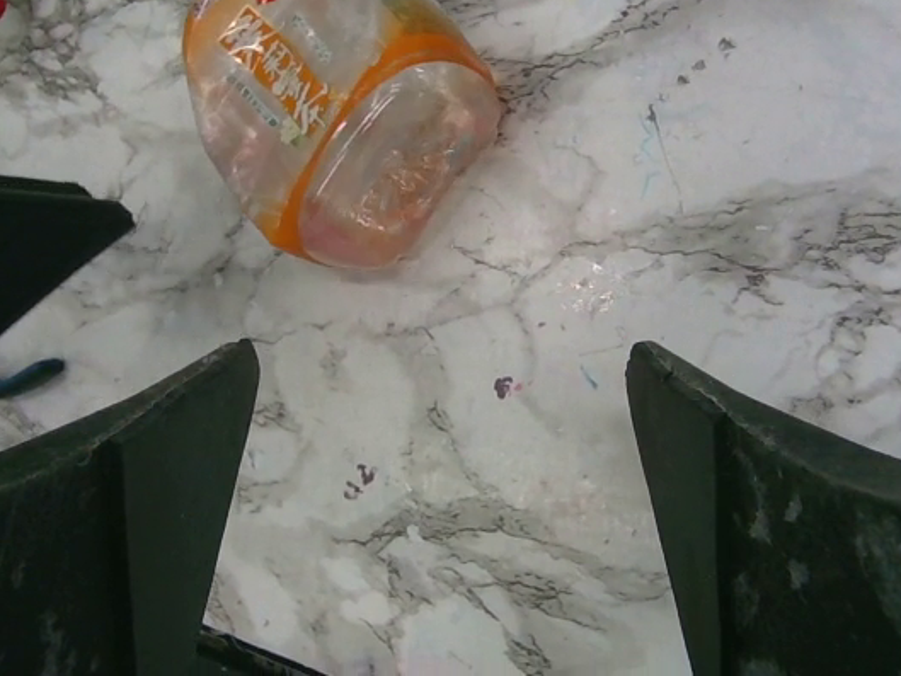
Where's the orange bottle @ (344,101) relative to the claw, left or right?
I'd say left.
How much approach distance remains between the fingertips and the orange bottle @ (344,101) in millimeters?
The orange bottle @ (344,101): 122 mm.
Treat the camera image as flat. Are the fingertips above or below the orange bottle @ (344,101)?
The fingertips appear below the orange bottle @ (344,101) in the camera image.
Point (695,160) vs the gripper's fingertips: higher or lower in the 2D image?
In the 2D image, point (695,160) appears higher than the gripper's fingertips.
